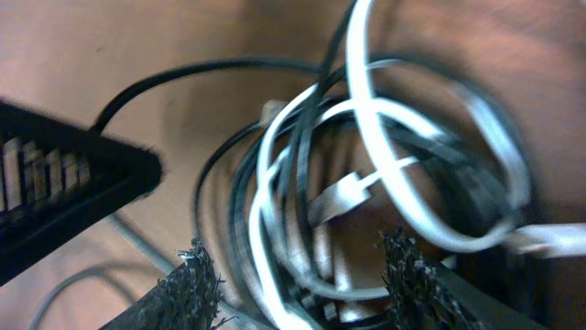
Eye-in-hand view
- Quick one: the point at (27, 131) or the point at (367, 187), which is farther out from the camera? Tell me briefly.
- The point at (367, 187) is deeper.
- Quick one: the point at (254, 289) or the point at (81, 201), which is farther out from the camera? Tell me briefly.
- The point at (254, 289) is deeper.
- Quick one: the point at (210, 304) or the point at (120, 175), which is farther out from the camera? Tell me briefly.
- The point at (120, 175) is deeper.
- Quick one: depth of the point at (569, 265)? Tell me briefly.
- 0.096 m or so.
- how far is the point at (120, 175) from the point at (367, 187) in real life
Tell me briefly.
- 0.103 m
